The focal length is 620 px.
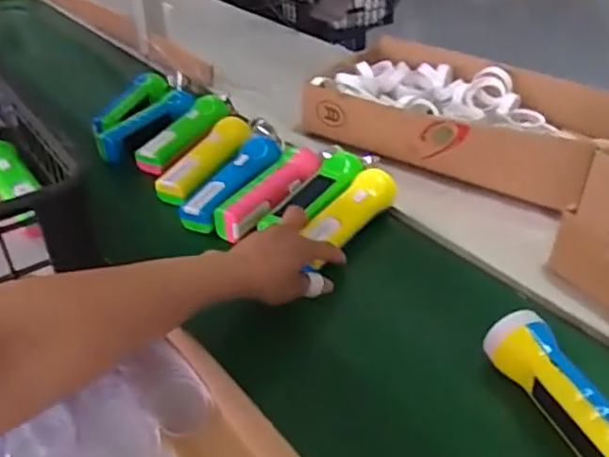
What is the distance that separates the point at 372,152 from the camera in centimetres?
78.8

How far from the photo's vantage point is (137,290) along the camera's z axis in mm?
402

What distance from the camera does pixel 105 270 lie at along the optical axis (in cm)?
40.6

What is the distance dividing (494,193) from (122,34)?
748 mm

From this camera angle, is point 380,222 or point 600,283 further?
point 380,222

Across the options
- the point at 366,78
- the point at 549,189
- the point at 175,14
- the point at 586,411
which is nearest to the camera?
the point at 586,411

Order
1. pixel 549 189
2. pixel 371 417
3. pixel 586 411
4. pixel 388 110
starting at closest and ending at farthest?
pixel 586 411, pixel 371 417, pixel 549 189, pixel 388 110

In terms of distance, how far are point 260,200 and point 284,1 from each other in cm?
139.3

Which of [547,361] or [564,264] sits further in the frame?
[564,264]

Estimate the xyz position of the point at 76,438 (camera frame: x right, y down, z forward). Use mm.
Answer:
(-160, 148, 432)

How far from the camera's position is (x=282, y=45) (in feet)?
4.039

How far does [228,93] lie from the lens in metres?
0.957

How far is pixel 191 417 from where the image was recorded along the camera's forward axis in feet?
1.496

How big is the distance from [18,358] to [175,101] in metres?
0.555

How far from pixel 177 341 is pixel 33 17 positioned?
3.560 ft

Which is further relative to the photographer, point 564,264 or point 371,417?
point 564,264

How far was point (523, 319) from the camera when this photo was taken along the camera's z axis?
0.497m

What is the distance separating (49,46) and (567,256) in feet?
3.731

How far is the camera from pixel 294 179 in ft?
2.314

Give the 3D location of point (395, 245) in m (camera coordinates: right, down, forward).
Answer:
(0.104, 0.019, 0.708)

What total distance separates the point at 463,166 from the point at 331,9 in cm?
67.9

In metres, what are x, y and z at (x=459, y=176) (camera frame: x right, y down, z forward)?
(0.190, -0.064, 0.756)

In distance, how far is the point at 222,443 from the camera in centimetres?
44.3
